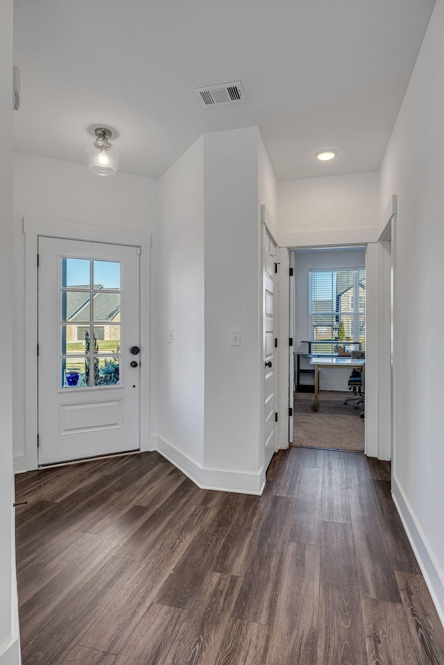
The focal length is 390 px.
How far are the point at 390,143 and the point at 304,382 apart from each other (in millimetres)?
5201

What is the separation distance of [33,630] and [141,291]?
269 cm

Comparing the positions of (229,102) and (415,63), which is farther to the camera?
(229,102)

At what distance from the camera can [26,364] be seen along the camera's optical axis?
10.7ft

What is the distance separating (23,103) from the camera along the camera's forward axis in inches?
100.0

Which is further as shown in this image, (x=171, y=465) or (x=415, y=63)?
(x=171, y=465)

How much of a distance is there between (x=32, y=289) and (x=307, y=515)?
2.73 m

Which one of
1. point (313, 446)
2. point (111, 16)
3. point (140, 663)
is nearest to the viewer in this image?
point (140, 663)

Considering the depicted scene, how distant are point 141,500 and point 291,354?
6.41 ft

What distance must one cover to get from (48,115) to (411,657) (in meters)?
3.51

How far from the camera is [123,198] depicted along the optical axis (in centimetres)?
365

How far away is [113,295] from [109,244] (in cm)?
46

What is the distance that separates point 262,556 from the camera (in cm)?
206

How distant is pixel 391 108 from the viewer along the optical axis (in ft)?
8.49

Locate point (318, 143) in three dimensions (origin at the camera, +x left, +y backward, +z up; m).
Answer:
(-0.75, -3.06, 1.48)

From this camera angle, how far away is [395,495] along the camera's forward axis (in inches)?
104

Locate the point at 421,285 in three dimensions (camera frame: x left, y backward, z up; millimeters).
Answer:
(-1036, -2031, 247)

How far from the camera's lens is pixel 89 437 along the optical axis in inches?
139

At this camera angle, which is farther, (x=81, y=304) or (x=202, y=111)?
(x=81, y=304)

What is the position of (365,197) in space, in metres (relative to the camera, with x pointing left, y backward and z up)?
(-1.32, -3.61, 1.25)

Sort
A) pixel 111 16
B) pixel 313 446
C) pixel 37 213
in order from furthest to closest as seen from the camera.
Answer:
pixel 313 446 > pixel 37 213 > pixel 111 16

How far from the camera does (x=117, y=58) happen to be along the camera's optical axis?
2.12 metres

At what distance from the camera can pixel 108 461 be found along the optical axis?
3.49 metres
